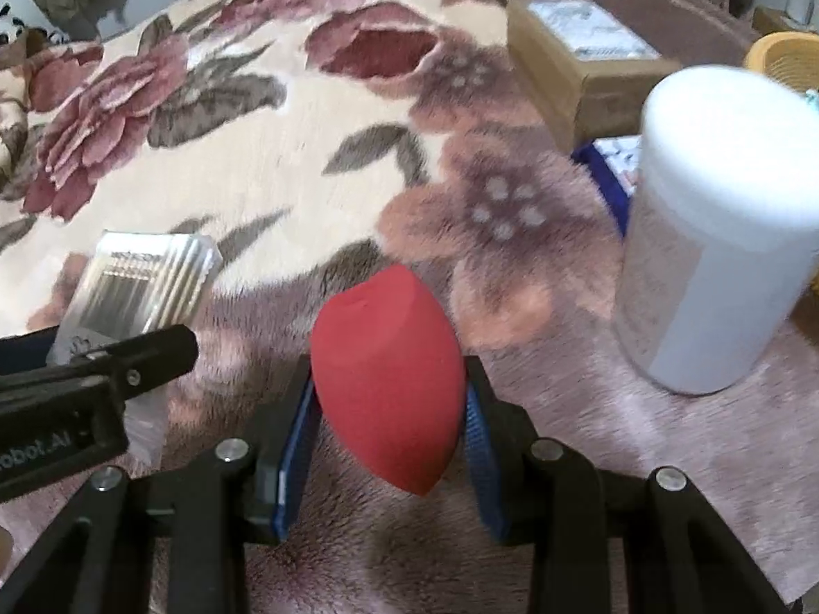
Input: The red makeup sponge: how wide (millimeters)? No need to be exact. Leave out the unit.
Output: 37
Input: Range to the white canister (millimeters)? No need to be exact. Leave out the unit.
Output: 100
Input: Which of the two, the cardboard box at column 588, row 72 or the blanket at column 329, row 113, is further from the camera?
Output: blanket
Input: What's the 3D distance the white canister at column 742, row 200 to the blanket at column 329, row 113 (millimeters)? No need to be exact. Leave out the unit.
Output: 366
Input: How far back from the lens is the red makeup sponge (millimeters)? No need to be exact. Leave out the unit.
Output: 96
